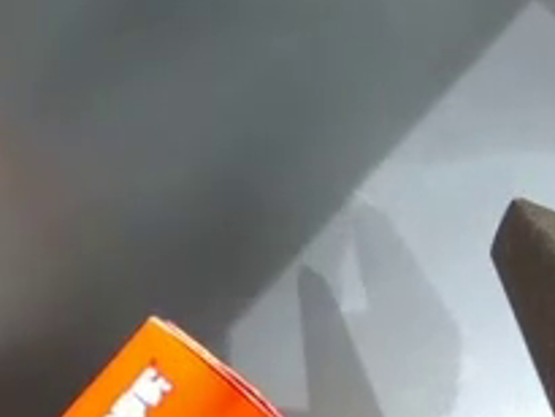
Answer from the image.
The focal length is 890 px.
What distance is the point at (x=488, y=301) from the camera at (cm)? 27.2cm
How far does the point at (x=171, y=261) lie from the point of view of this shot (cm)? 28.6cm
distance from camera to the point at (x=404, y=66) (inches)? 11.9in
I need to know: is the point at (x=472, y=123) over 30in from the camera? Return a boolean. false
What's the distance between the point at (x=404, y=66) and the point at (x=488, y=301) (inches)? 3.2in
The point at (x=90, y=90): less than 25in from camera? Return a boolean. true
